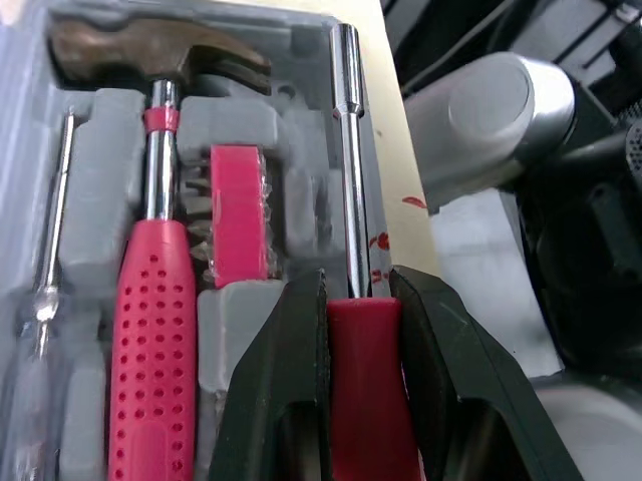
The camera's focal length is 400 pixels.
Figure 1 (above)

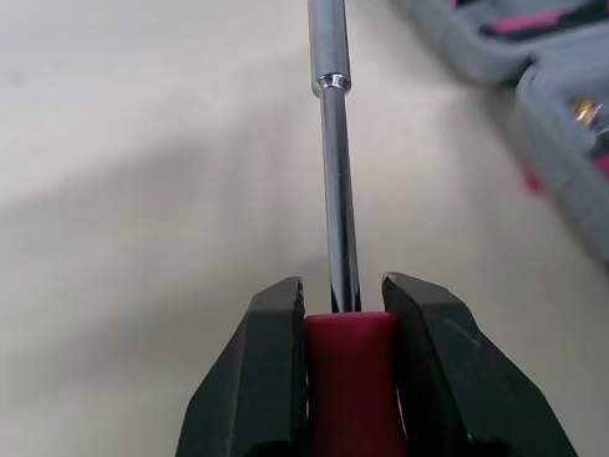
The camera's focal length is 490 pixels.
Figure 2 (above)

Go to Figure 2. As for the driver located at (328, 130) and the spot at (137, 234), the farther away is the spot at (137, 234).
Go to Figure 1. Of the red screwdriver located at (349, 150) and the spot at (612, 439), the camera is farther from the spot at (612, 439).
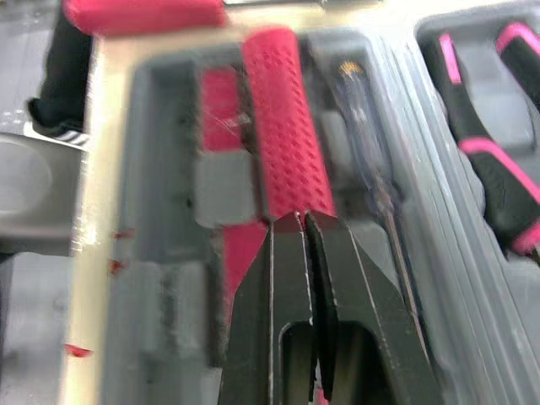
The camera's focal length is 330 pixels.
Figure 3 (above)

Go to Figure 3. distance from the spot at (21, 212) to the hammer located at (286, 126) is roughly 23 centimetres
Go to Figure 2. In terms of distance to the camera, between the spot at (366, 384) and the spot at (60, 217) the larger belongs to the spot at (60, 217).
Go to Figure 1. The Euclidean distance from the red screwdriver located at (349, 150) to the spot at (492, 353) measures 7 centimetres.
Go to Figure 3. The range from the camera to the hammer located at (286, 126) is 12 centimetres.
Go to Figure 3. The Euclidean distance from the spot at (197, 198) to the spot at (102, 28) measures 14 centimetres.
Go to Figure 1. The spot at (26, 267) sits 11 centimetres from the camera.
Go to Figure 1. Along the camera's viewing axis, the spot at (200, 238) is 12 centimetres out.
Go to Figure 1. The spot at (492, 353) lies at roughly 6 centimetres from the camera.
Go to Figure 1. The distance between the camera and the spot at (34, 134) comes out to 12 centimetres.
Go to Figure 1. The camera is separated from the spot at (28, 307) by 11 centimetres.
